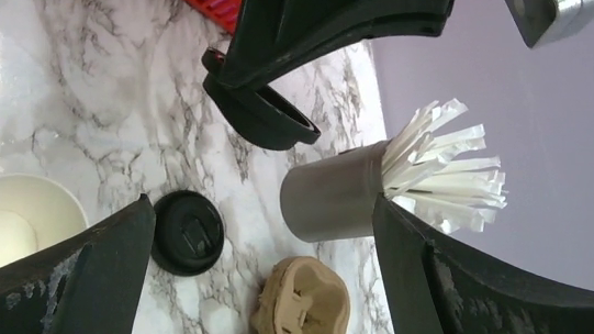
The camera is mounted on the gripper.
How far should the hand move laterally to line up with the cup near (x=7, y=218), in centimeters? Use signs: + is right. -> -21.5
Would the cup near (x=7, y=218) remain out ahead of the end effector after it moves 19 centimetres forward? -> Nope
